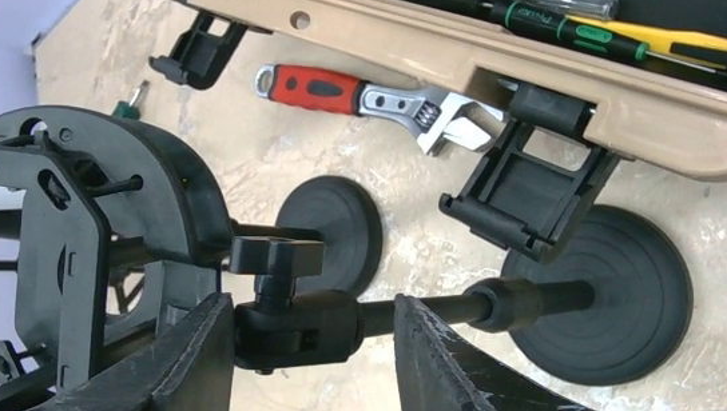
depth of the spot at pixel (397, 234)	0.45 m
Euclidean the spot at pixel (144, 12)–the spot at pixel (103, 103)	0.13 m
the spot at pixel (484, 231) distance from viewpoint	0.24 m
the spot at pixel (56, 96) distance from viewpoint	0.83 m
